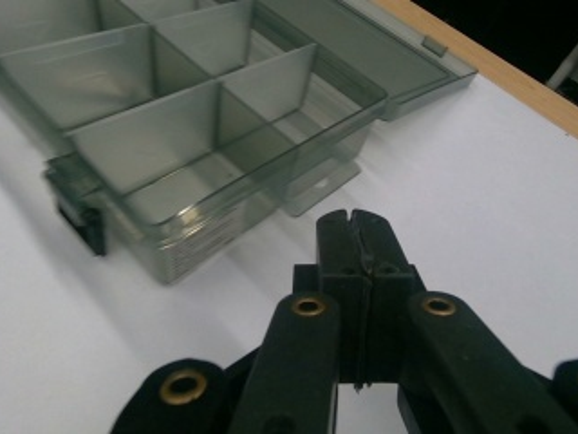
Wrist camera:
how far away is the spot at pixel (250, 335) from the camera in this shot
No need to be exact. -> 15 centimetres.
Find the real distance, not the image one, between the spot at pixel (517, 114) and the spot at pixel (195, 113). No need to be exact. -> 24 centimetres.
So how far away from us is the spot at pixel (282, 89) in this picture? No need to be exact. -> 20 centimetres.
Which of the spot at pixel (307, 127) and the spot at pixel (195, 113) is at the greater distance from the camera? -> The spot at pixel (307, 127).
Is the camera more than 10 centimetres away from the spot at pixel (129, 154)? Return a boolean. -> True
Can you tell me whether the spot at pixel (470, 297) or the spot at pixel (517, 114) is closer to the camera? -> The spot at pixel (470, 297).
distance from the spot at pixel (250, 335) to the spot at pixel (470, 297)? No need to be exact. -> 10 centimetres.
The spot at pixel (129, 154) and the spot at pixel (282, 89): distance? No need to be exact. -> 8 centimetres.
